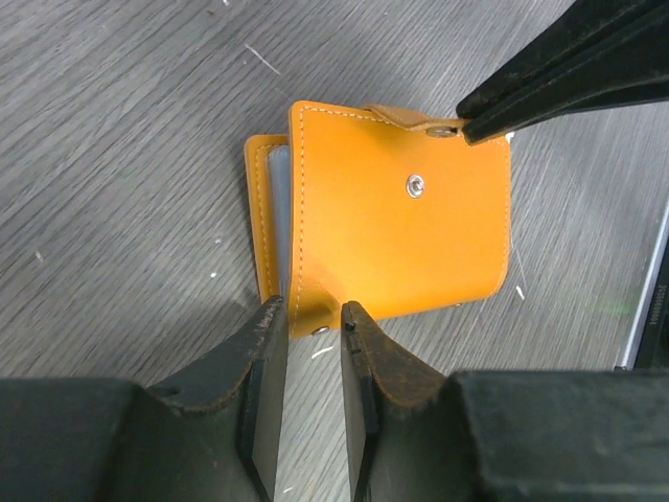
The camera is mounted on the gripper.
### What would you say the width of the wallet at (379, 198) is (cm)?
7.9 cm

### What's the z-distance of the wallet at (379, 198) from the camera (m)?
0.165 m

